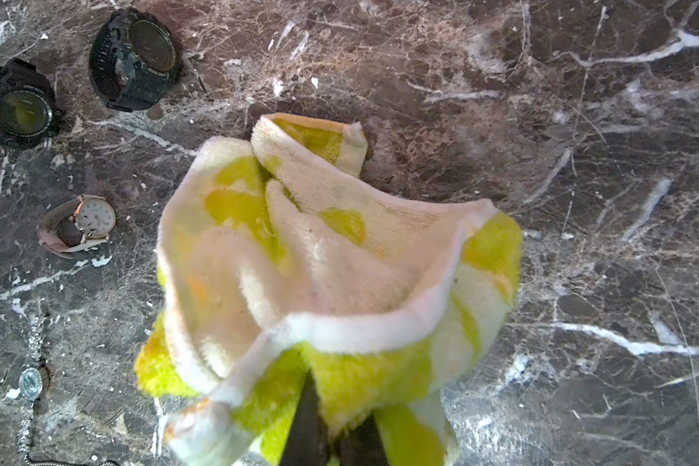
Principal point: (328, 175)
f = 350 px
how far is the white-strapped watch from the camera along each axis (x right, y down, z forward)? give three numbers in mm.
(-245, 37, 312)
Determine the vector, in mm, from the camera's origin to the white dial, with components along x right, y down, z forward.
(-191, 24, 283)
